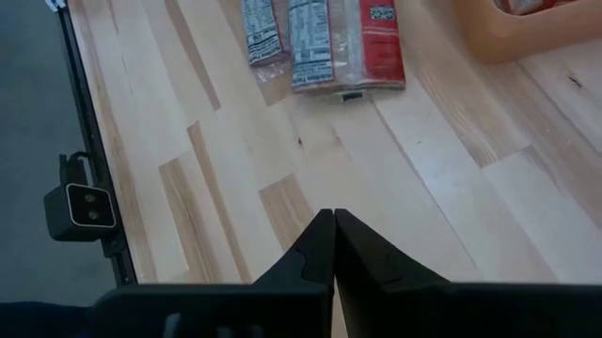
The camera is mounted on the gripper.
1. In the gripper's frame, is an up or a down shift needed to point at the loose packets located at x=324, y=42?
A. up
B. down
A
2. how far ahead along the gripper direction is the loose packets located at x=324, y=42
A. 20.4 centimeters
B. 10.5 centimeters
A
